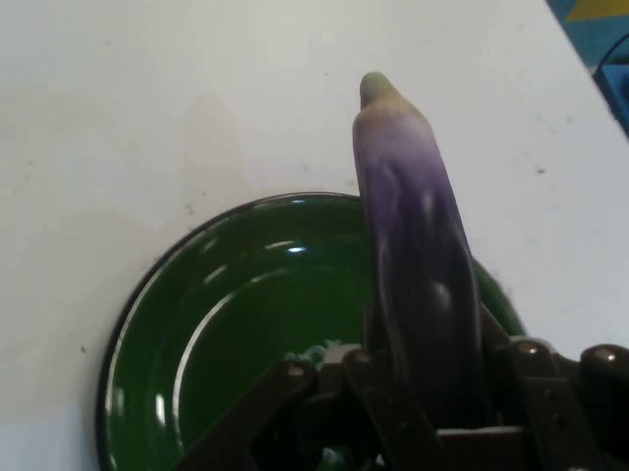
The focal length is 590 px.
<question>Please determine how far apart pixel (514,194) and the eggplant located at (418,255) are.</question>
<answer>0.28 m</answer>
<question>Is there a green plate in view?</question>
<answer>yes</answer>
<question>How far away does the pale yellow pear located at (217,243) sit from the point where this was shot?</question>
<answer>There isn't a pale yellow pear in this view.</answer>
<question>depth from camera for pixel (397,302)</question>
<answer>0.16 m</answer>
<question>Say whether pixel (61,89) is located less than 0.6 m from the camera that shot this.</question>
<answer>yes</answer>
